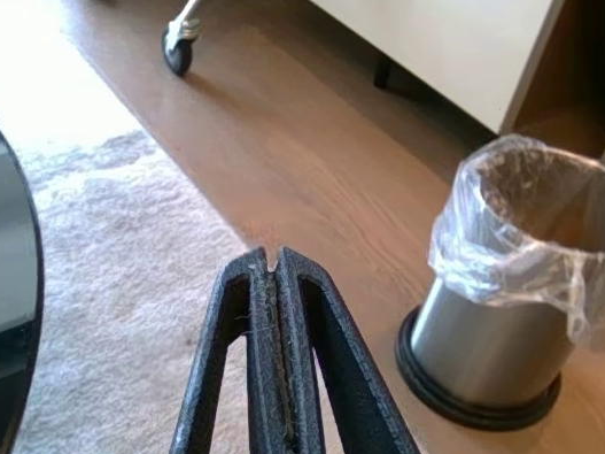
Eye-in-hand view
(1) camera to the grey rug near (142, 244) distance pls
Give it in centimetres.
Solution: 118.9
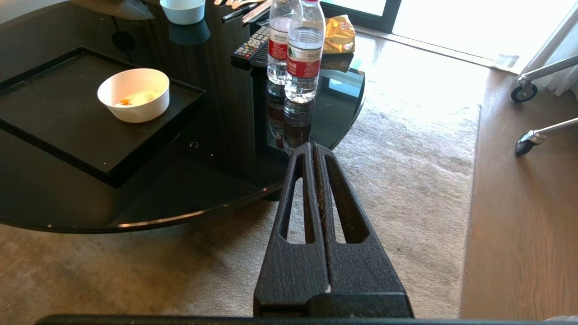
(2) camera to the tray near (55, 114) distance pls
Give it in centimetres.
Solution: 52.9
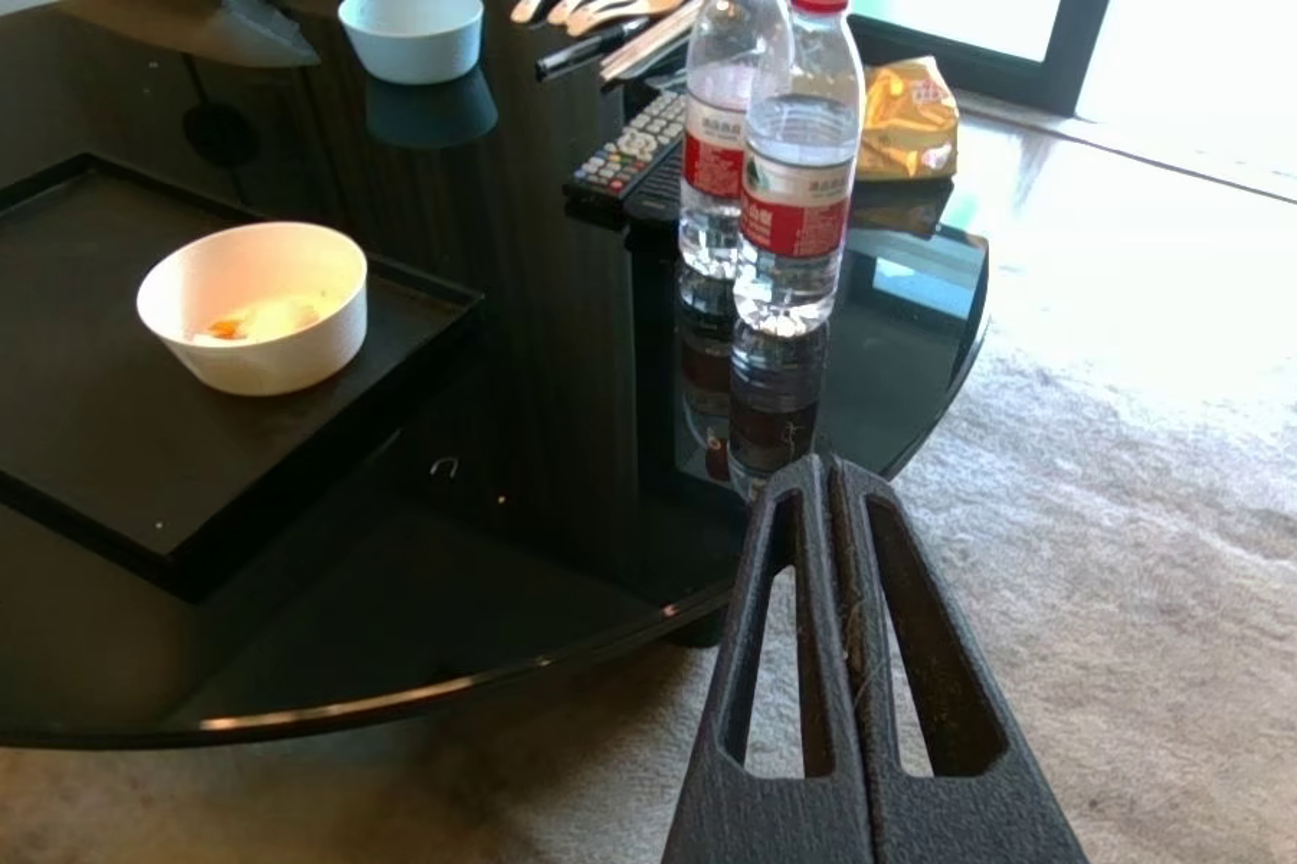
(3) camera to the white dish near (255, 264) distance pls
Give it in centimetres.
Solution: 55.0
